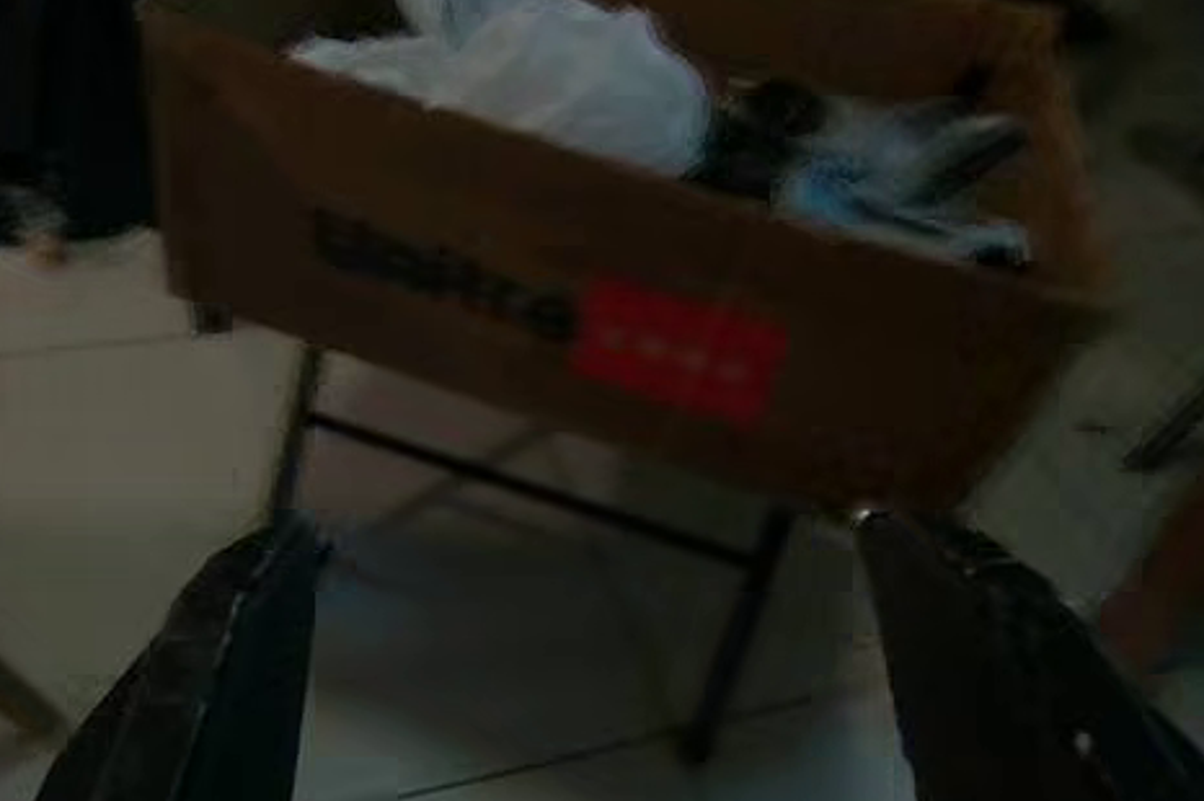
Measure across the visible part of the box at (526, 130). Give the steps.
True size ≈ 43.6 cm
Endpoints: (143, 8), (1098, 313)
Size in pixels = √((1098 - 143)² + (313 - 8)²) = 1003 px
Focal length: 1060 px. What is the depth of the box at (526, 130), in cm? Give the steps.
Distance from the camera = focal length × true size / size in pixels = 1060 × 43.6 / 1003 = 46.1 cm
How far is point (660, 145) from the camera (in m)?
0.489
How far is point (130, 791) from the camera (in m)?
0.069
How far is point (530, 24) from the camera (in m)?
0.498
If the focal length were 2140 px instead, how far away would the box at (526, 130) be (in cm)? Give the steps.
Distance from the camera = focal length × true size / size in pixels = 2140 × 43.6 / 1003 = 93.0 cm
